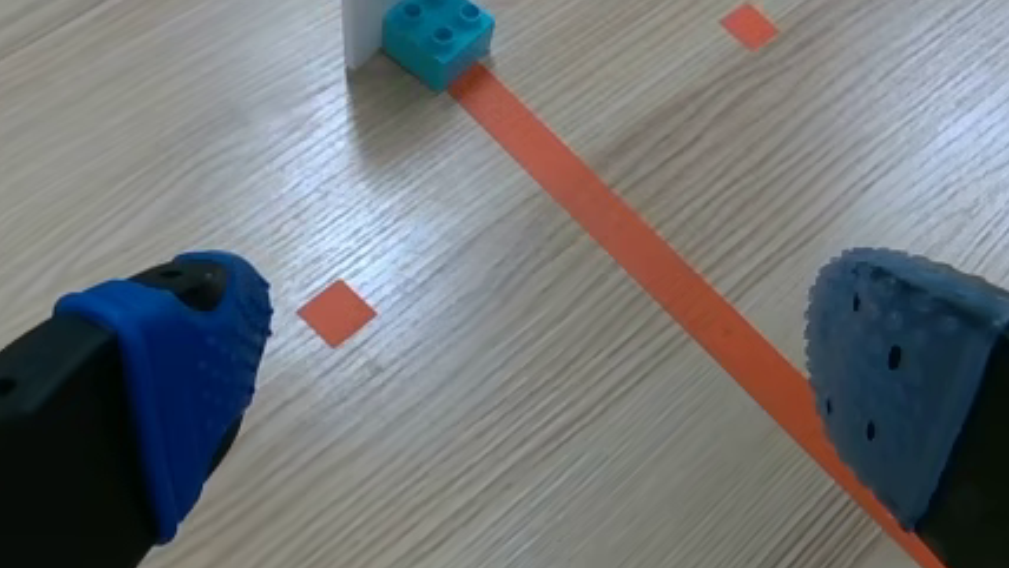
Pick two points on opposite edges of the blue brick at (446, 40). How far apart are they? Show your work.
Physical span ≈ 3.8 cm
Edge pixels: (396, 3), (476, 62)
Apparent span = √((476 − 396)² + (62 − 3)²) = 99 px
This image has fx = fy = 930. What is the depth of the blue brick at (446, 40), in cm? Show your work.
Distance = focal length × physical span ÷ apparent span = 930 × 3.8 ÷ 99 = 35.7 cm
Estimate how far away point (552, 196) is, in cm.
34.8
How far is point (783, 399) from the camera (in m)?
0.315
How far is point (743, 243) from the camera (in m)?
0.343
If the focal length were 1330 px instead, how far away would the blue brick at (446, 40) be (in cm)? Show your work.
Distance = focal length × physical span ÷ apparent span = 1330 × 3.8 ÷ 99 = 51.1 cm
